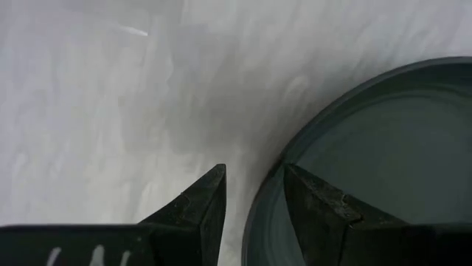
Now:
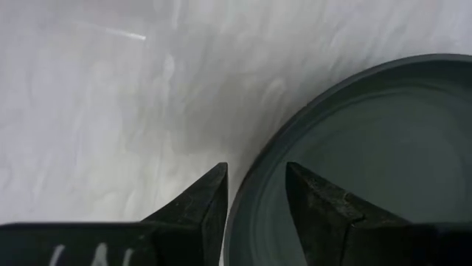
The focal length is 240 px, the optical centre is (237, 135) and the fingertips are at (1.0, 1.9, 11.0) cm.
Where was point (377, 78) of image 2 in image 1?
[397, 79]
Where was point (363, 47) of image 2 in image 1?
[387, 49]
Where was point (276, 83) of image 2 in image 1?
[297, 80]
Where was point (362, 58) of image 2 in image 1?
[386, 59]
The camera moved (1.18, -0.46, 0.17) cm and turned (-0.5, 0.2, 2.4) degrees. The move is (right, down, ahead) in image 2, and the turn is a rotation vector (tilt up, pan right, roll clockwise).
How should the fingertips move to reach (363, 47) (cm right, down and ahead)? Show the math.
Same point in image 1: (387, 49)
Lens distortion: small
With the camera's turn undone = (387, 49) rotated by (0.5, -0.2, -2.4) degrees = (383, 41)
Parallax in x = 383 - 363 = 20 px
Pixels from centre = 383 - 237 = 146 px
Depth = (focal length × move right - pixels from centre × move ahead) / parallax = (240 × 1.18 - 146 × 0.17) / 20 = (283.2 - 24.82) / 20 = 258.38 / 20 = 12.9 cm
Right of the camera = (x - centre x) × depth / focal length = (363 - 237) × 12.9 / 240 = 6.8 cm
Down from the camera = (y - centre y) × depth / focal length = (47 - 135) × 12.9 / 240 = -4.7 cm
From the fingertips = (right, down, depth) - fingertips = (6.8, -4.7, 12.9) - (1.0, 1.9, 11.0) = (5.8, -6.6, 1.9) cm
Between the fingers? no
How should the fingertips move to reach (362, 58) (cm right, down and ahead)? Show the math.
Same point in image 1: (386, 59)
Lens distortion: small
With the camera's turn undone = (386, 59) rotated by (0.5, -0.2, -2.4) degrees = (382, 51)
Parallax in x = 382 - 362 = 20 px
Pixels from centre = 382 - 237 = 145 px
Depth = (focal length × move right - pixels from centre × move ahead) / parallax = (240 × 1.18 - 145 × 0.17) / 20 = (283.2 - 24.65) / 20 = 258.55 / 20 = 12.9 cm
Right of the camera = (x - centre x) × depth / focal length = (362 - 237) × 12.9 / 240 = 6.7 cm
Down from the camera = (y - centre y) × depth / focal length = (58 - 135) × 12.9 / 240 = -4.1 cm
From the fingertips = (right, down, depth) - fingertips = (6.7, -4.1, 12.9) - (1.0, 1.9, 11.0) = (5.7, -6.0, 1.9) cm
Between the fingers? no
